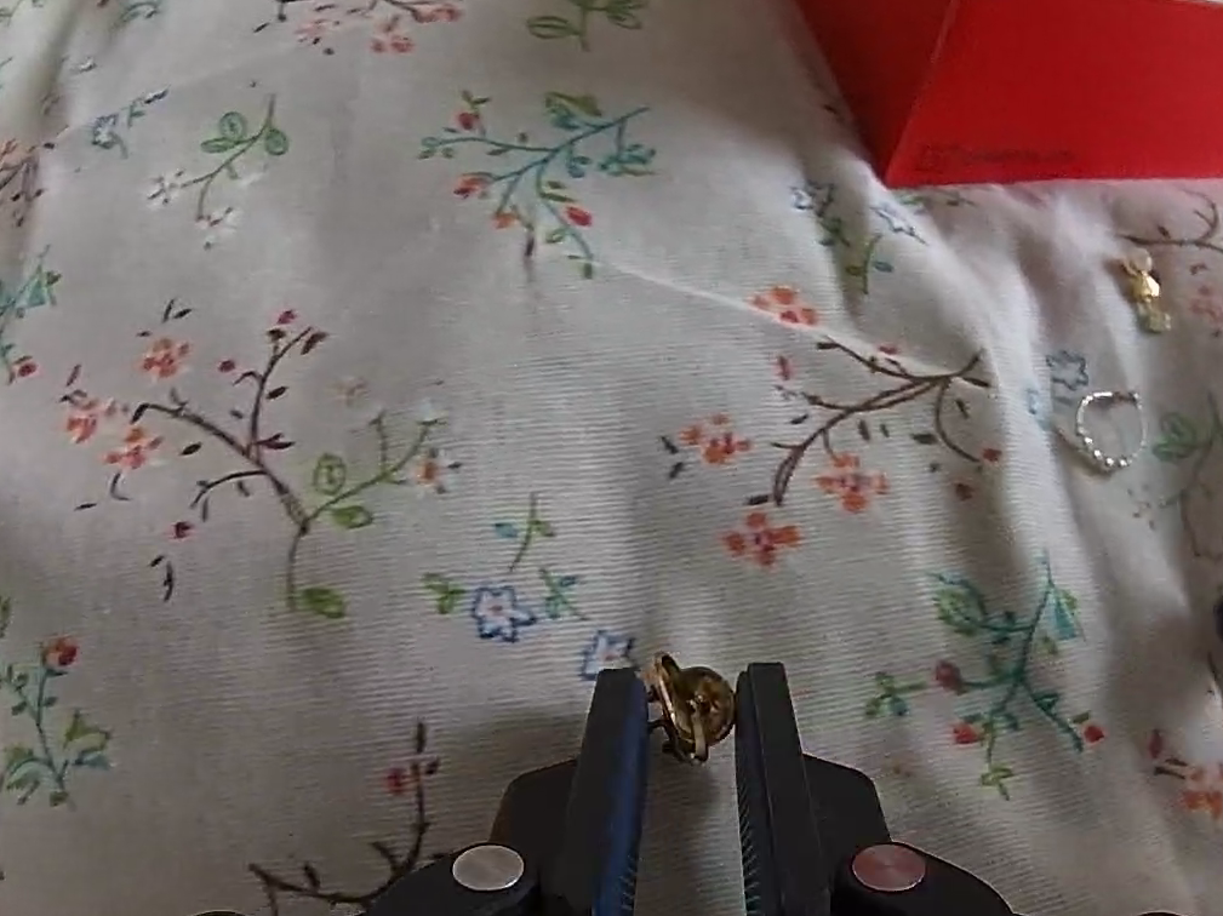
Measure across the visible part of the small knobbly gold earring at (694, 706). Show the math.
True span ≈ 1.3 cm
Edges: (683, 667), (708, 755)
Span in pixels = √((708 − 683)² + (755 − 667)²) = 91 px
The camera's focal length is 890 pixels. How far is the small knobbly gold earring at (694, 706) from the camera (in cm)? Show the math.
Distance from the camera = focal length × true span / span in pixels = 890 × 1.3 / 91 = 12.7 cm
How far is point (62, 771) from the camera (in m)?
0.114
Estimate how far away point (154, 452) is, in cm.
13.7
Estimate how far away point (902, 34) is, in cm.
15.9
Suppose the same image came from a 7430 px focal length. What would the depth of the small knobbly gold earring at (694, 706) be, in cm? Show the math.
Distance from the camera = focal length × true span / span in pixels = 7430 × 1.3 / 91 = 106.1 cm
